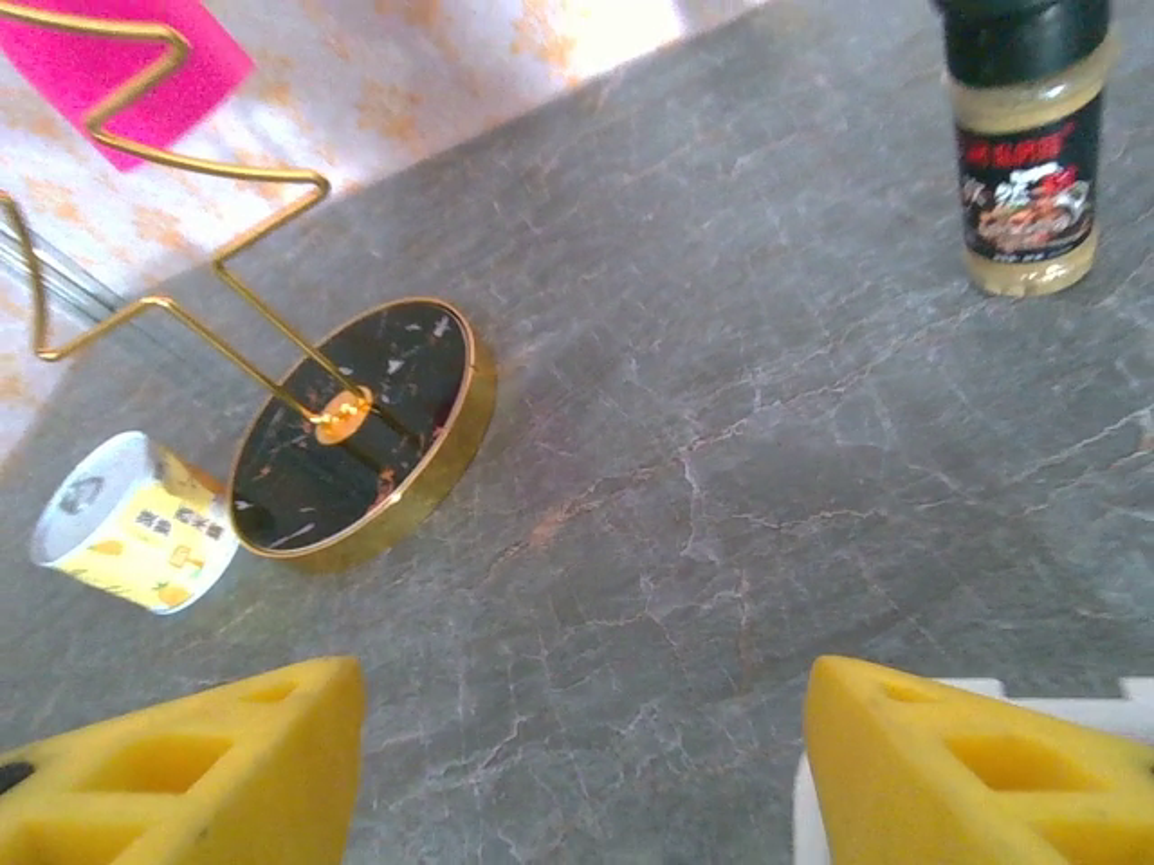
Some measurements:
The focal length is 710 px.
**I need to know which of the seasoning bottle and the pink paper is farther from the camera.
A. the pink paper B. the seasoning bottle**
A

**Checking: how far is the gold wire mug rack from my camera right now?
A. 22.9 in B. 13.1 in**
B

